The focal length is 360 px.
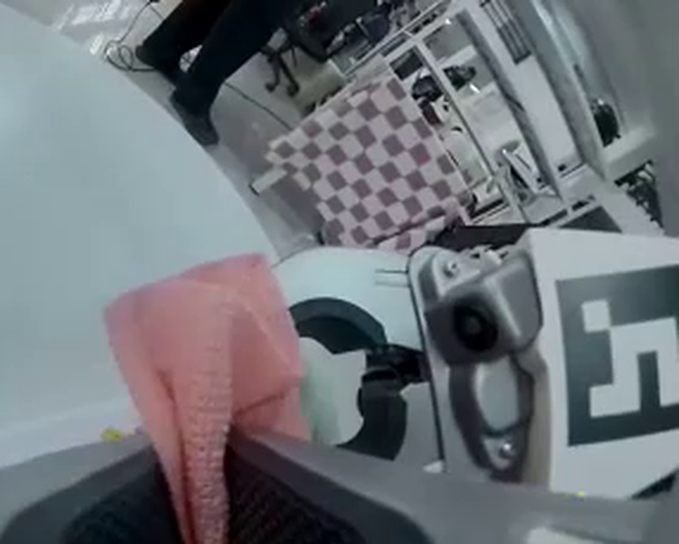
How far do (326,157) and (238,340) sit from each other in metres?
1.417

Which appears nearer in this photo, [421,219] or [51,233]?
[51,233]

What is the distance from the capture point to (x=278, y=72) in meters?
2.629

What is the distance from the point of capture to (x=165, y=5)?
1.734 metres

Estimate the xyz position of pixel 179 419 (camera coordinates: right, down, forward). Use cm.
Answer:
(-3.9, 4.0, 8.4)

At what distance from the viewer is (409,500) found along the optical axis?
0.223ft

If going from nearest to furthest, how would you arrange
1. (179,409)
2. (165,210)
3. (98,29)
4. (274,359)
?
(179,409) → (274,359) → (165,210) → (98,29)

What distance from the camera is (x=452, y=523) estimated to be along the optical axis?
0.061m

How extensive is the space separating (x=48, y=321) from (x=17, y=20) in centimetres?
19.7

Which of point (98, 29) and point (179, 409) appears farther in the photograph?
point (98, 29)

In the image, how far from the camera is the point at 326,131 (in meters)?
1.362

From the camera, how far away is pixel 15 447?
0.080m

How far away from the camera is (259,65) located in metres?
2.471

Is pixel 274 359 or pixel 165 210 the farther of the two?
pixel 165 210

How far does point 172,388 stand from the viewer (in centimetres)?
8.5

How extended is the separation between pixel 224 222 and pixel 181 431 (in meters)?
0.166

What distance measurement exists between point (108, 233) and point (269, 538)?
146 millimetres

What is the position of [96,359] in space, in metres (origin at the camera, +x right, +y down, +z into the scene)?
(-0.095, 0.038, 0.120)

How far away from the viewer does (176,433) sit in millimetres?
83

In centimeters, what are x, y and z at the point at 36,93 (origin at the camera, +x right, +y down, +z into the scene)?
(-15.3, -9.9, 13.2)

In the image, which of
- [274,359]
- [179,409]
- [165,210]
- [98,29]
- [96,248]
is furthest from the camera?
[98,29]

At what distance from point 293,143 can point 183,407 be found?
1.423 metres

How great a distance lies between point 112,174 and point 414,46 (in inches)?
109.87
